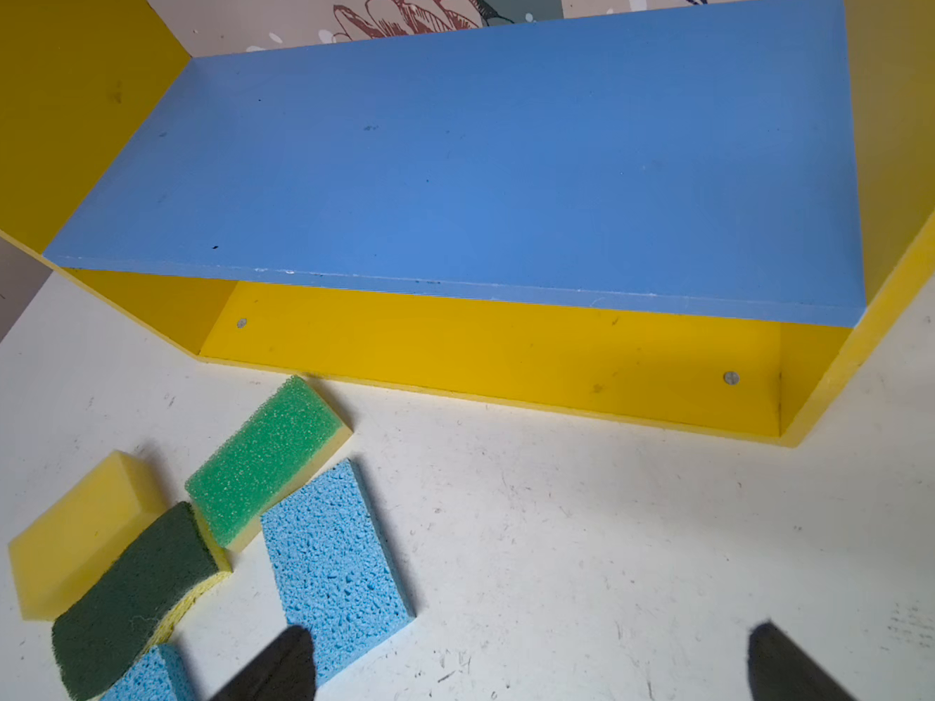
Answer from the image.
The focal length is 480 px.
(1) Looking at this picture, how long is the light blue sponge seen at [333, 575] in millimeters? Leave out the unit.
Solution: 118
(2) Which one is more distant from the lens: the light blue sponge seen at [333, 575] or the green sponge seen at [291, 434]?
Solution: green sponge
(3) how wide would u say the light blue sponge seen at [333, 575] is
Report lengths in millimeters. Leave out the unit.
Solution: 76
(4) camera to the shelved yellow sponge seen at [62, 554] distance pls
Report lengths in millimeters. Leave out the unit.
Solution: 353
